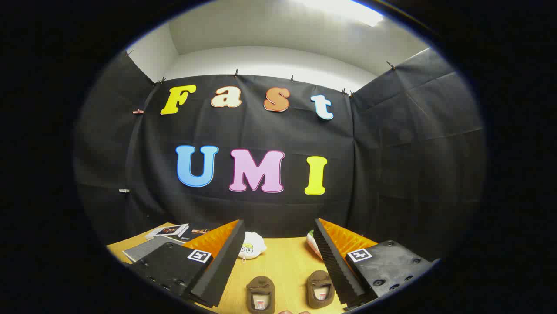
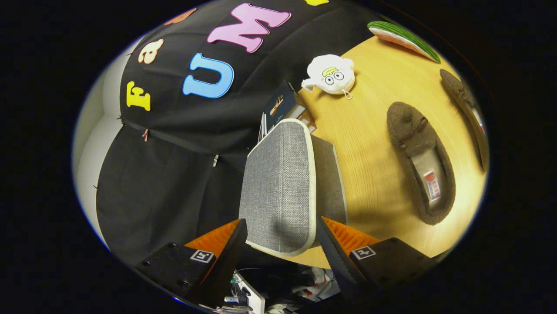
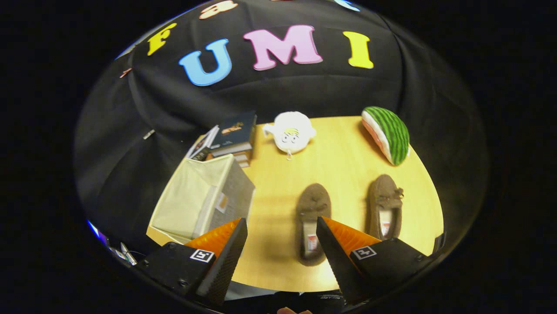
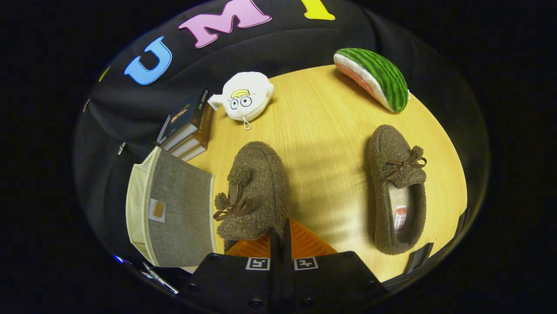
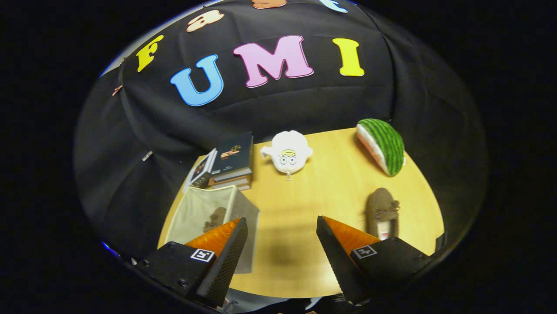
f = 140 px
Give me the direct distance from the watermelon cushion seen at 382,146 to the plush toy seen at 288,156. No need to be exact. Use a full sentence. Going straight from the watermelon cushion seen at 382,146 to the plush toy seen at 288,156 covers 35cm.
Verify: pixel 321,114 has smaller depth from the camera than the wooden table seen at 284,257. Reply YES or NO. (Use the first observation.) NO.
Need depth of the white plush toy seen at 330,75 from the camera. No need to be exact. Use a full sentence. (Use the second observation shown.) The camera's distance to the white plush toy seen at 330,75 comes out to 33cm.
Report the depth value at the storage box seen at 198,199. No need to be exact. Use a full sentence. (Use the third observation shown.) Measured from the camera, the storage box seen at 198,199 is 41cm away.
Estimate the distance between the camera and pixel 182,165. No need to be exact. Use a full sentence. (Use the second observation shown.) Pixel 182,165 has a depth from the camera of 97cm.
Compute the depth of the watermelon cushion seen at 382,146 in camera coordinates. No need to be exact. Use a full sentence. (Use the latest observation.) The z-distance from the camera to the watermelon cushion seen at 382,146 is 40cm.
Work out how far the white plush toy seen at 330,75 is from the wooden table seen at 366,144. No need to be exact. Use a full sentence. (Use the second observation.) As the crow flies, the white plush toy seen at 330,75 to the wooden table seen at 366,144 is 25cm.
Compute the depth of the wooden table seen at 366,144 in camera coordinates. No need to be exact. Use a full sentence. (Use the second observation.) The camera's distance to the wooden table seen at 366,144 comes out to 30cm.
